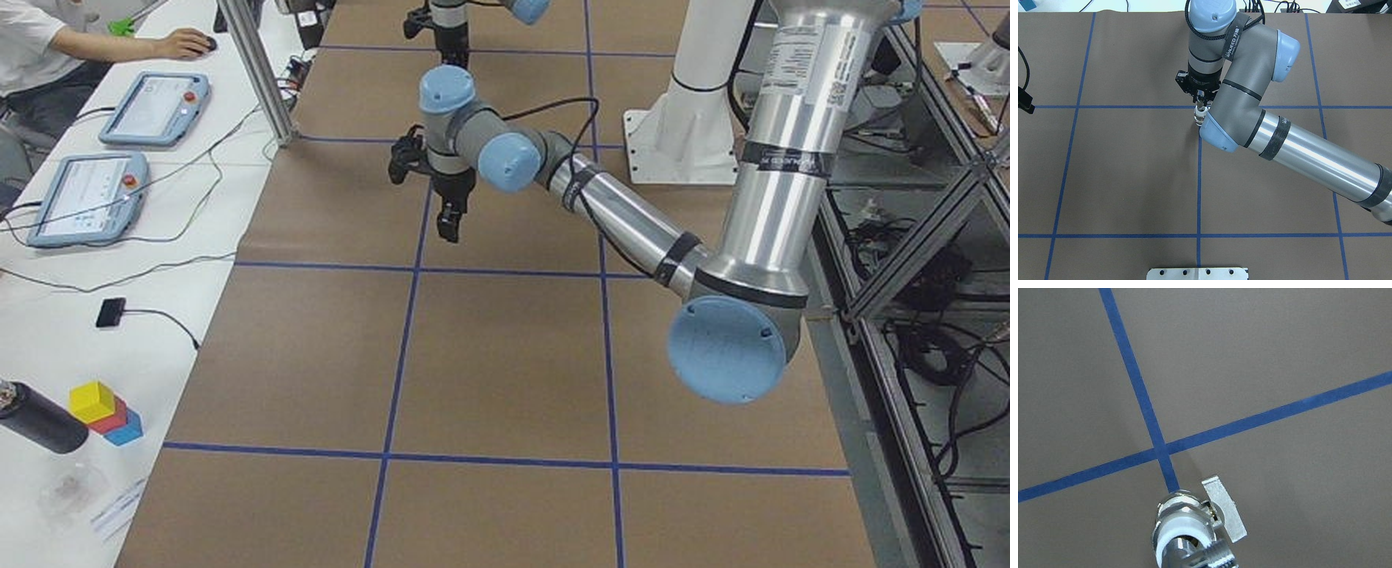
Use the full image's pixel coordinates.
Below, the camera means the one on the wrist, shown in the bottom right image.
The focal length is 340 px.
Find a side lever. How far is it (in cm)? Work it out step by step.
Location: (1225, 508)
Endpoints: (1210, 478), (1241, 538)
Size in pixels = sqrt((1241 - 1210)^2 + (538 - 478)^2) = 68 px
Actual size ≈ 4.8 cm
Distance from the camera = focal length * actual size / size in pixels = 340 * 4.8 / 68 = 24.0 cm
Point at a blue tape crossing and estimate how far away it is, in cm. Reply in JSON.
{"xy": [1159, 446], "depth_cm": 28.7}
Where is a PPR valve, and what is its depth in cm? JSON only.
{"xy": [1180, 530], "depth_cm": 20.1}
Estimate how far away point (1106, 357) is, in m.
0.288
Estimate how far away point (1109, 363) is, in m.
0.288
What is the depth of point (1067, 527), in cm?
29.6
